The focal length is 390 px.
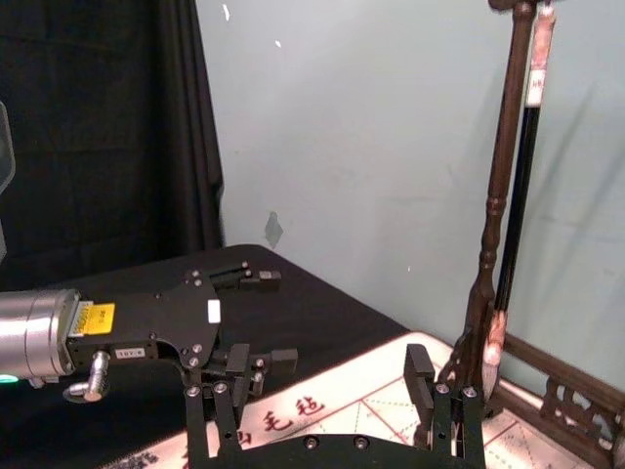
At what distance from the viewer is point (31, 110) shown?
0.701 metres

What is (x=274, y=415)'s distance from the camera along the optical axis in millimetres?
350

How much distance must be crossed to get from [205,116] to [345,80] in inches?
16.83

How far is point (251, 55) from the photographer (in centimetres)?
68.4

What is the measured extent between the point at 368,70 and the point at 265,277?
305 mm

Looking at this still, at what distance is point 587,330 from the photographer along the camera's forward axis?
1.065ft

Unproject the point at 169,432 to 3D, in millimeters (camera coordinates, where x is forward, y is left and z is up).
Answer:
(333, 123, -173)

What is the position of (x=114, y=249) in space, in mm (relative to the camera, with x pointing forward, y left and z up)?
(846, 432, -33)

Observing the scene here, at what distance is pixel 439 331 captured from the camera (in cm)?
45.5

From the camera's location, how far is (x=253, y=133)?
0.729 m

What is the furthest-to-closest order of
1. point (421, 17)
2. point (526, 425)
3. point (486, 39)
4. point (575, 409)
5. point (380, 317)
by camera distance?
point (380, 317)
point (421, 17)
point (486, 39)
point (526, 425)
point (575, 409)

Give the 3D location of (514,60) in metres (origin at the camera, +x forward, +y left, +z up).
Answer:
(0.241, -0.129, 0.111)

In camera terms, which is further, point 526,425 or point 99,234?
point 99,234

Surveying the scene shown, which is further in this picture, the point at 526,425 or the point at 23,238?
the point at 23,238

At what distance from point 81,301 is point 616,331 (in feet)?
1.368

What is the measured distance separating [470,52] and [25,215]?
2.620 feet

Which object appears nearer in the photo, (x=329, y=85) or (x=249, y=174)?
(x=329, y=85)

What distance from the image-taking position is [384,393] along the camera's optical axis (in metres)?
0.374

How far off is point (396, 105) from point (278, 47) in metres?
0.266

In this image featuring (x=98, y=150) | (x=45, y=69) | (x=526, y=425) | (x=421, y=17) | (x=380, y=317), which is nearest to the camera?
(x=526, y=425)

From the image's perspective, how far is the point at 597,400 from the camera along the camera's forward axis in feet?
0.757

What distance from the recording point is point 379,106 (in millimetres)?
473

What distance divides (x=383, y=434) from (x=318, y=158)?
0.389 m
